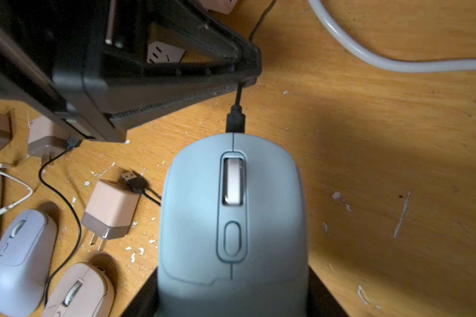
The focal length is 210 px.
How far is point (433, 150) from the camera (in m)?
0.15
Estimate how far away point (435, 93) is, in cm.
15.2
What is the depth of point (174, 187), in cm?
7.6
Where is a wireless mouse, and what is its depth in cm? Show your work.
Pixel: (232, 248)
Endpoints: (159, 239), (306, 238)
Size in the image = √((306 - 159)² + (239 - 238)²) = 147 px
Actual size ≈ 4.9 cm
Distance = focal length × actual size / size in the image = 210 × 4.9 / 147 = 7.0 cm
